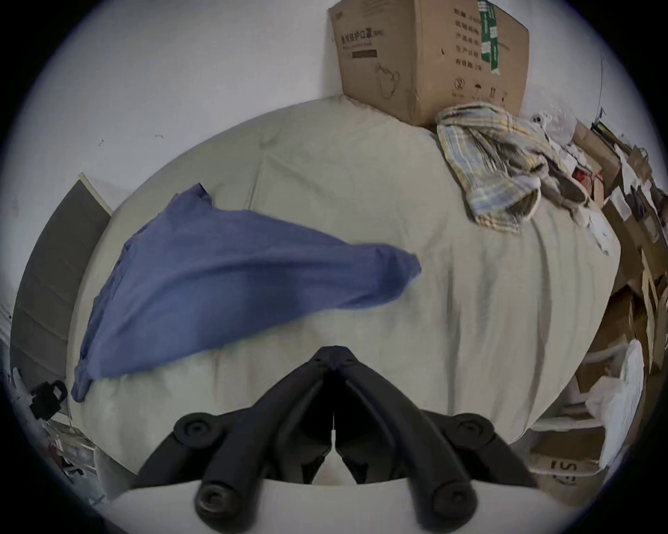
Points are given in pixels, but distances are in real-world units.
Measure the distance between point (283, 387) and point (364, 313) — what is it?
0.121m

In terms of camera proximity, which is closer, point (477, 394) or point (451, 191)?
point (477, 394)

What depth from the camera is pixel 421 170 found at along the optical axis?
0.288 metres

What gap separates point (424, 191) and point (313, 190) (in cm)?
16.8

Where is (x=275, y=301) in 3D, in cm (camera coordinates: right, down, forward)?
(-5.9, 3.5, 19.5)

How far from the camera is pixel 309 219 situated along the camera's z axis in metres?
0.255

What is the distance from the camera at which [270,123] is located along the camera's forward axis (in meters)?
0.555

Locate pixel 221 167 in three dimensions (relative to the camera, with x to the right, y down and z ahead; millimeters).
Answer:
(-285, -254, 410)

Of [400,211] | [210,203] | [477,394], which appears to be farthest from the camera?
[210,203]

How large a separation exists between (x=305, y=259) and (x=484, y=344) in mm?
202

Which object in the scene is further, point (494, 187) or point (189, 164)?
point (189, 164)

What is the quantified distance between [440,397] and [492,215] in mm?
238

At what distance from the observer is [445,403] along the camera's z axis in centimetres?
12.3

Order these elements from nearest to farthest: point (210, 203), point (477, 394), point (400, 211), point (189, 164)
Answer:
point (477, 394) → point (400, 211) → point (210, 203) → point (189, 164)

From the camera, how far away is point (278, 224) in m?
0.256

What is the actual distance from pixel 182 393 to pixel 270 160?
1.421ft

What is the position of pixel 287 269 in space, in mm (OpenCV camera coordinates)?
(-50, 2, 210)

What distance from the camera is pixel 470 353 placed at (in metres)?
0.140

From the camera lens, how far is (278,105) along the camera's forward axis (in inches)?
27.65

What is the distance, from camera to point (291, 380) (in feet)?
0.243

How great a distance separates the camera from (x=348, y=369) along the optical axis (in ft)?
0.267

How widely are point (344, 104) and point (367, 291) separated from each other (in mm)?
759
